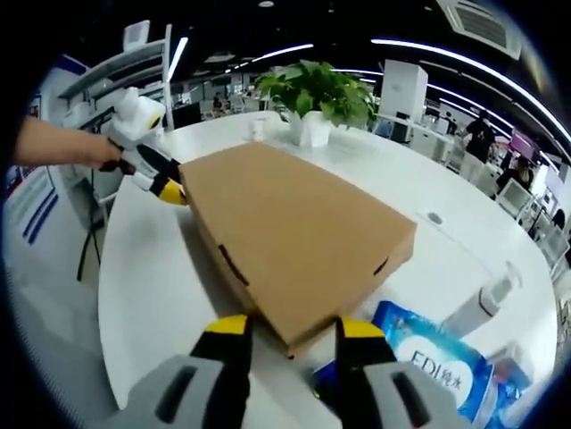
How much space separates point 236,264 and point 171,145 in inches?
36.63

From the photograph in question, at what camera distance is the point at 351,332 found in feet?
0.281

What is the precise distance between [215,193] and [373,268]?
0.527ft

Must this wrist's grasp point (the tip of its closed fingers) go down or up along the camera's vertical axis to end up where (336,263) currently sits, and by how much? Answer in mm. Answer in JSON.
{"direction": "up", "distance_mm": 34}

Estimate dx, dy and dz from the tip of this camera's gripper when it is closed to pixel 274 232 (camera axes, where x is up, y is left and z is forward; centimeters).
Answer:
(5.3, 2.6, 0.9)

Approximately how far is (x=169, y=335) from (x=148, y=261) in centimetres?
12.7

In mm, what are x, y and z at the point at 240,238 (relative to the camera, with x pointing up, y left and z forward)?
(-6, 39, 133)

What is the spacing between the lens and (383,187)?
404mm

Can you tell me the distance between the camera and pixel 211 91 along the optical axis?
4.524m

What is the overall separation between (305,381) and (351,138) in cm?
85.2

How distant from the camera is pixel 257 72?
15.028ft

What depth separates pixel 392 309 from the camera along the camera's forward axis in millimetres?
147

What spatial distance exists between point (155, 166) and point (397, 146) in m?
0.980

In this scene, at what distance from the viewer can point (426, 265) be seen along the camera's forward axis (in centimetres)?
23.0

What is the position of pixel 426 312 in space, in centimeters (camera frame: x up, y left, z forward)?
(-10.3, -16.4, 17.5)

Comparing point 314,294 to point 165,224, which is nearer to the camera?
point 314,294

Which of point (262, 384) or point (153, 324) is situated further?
point (153, 324)

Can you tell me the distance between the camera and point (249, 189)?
0.183 metres

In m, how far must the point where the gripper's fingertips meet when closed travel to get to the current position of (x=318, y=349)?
0.066

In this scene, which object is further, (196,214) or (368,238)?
(196,214)

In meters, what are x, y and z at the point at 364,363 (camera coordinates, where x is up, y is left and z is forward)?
(-0.055, -0.029, 0.059)

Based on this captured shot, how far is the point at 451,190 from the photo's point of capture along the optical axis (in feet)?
1.494

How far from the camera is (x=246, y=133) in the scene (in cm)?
74.8

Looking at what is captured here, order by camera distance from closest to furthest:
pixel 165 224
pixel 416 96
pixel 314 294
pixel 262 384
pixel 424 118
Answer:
pixel 314 294, pixel 262 384, pixel 165 224, pixel 416 96, pixel 424 118

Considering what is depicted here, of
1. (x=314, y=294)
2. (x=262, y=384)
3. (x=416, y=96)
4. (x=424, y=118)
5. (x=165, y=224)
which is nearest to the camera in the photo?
(x=314, y=294)

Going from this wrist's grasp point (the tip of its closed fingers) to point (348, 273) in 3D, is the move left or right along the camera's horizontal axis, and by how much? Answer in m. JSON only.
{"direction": "right", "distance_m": 0.022}

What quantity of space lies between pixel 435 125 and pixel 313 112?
5159 millimetres
